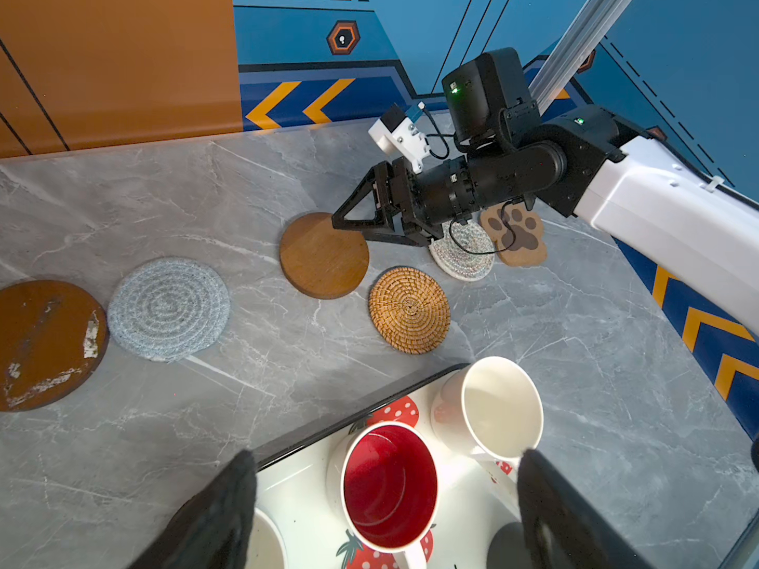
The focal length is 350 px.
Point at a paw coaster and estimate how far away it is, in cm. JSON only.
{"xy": [522, 230], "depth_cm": 55.7}
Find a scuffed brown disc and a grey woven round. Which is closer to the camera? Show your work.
Scuffed brown disc: at (24, 344), depth ≈ 30.4 cm
Grey woven round: at (168, 308), depth ≈ 35.5 cm
Depths: 30.4 < 35.5
Answer: scuffed brown disc
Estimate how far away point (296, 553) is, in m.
0.306
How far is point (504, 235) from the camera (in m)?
0.539
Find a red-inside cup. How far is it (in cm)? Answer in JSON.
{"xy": [389, 487], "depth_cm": 34.1}
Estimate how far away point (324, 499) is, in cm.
32.9
